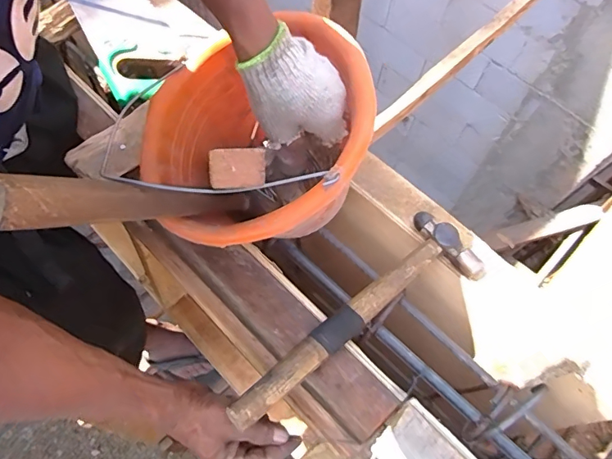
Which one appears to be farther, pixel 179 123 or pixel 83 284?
pixel 83 284

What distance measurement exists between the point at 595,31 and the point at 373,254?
66.29 inches

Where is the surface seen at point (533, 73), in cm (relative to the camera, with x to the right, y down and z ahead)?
(100.6, -69.0, 204.3)

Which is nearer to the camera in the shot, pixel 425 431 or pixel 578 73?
pixel 425 431

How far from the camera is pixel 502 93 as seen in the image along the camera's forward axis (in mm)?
2234

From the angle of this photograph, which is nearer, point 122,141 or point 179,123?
point 179,123

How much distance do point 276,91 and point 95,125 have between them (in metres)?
0.315

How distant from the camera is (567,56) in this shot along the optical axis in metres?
1.904

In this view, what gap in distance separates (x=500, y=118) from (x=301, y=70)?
2.176 meters

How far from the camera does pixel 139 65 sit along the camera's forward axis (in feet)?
2.230

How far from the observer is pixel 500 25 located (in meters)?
1.335

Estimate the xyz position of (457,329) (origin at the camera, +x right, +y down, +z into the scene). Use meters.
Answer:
(0.205, 0.134, 0.628)

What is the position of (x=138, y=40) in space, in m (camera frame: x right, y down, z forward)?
(-0.250, -0.283, 0.682)

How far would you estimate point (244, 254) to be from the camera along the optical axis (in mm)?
541

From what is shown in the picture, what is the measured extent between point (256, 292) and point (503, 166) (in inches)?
92.80

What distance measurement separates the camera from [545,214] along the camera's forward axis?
2368 mm

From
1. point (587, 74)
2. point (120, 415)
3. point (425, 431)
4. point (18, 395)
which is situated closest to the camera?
point (18, 395)

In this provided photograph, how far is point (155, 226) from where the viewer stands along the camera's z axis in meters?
0.606

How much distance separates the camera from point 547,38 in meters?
1.911

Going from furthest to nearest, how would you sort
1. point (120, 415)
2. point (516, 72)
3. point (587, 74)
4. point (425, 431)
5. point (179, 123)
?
point (516, 72)
point (587, 74)
point (179, 123)
point (425, 431)
point (120, 415)

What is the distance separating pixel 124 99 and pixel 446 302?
0.521 m

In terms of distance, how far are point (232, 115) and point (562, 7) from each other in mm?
1785

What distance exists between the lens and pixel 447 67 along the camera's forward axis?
1.254m
